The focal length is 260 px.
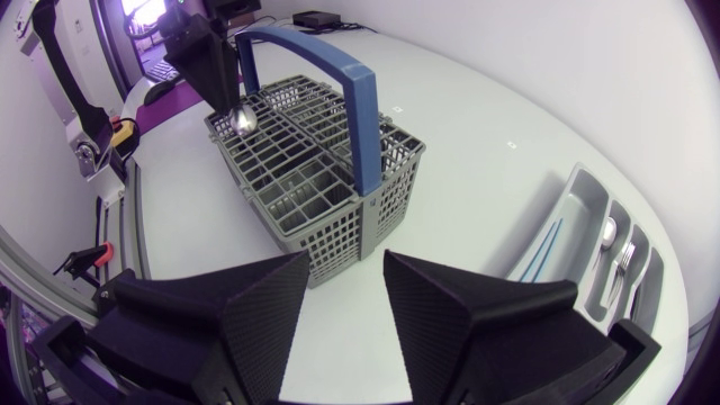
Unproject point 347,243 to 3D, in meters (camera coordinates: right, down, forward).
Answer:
(-0.002, 0.048, 0.227)

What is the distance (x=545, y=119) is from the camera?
47.5cm

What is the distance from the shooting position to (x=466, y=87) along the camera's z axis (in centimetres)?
55.5

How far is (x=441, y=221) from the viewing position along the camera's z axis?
1.013 ft

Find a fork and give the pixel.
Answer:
(628, 253)

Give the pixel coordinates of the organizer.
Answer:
(579, 191)

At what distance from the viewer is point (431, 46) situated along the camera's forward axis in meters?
0.724

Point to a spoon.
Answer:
[608, 230]

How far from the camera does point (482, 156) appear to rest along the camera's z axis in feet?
1.266

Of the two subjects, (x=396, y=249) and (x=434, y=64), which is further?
(x=434, y=64)

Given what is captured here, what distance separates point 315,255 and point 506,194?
297mm

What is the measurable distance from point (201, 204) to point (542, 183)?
548 mm

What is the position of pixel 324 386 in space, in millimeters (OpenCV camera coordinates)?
(-24, 187, 189)

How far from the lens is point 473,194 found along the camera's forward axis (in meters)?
0.335

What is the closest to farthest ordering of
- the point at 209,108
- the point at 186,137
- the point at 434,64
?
the point at 186,137 < the point at 209,108 < the point at 434,64

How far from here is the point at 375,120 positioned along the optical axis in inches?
5.87

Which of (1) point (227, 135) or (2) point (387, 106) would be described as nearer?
(1) point (227, 135)

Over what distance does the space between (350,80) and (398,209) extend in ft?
0.559

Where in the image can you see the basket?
(339, 241)

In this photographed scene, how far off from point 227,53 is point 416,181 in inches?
11.52

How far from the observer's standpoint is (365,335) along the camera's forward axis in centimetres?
22.4
